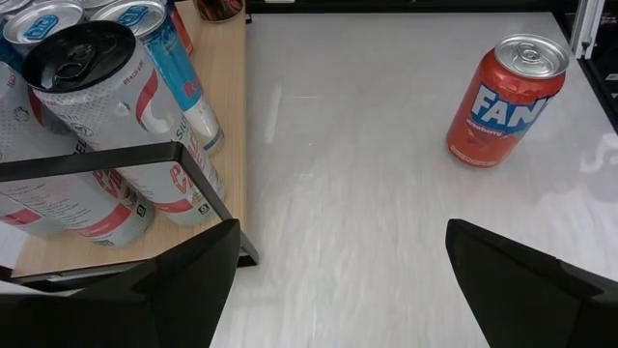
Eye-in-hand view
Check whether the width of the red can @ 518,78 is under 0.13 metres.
Yes.

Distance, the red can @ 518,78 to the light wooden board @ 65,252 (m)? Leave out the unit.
0.397

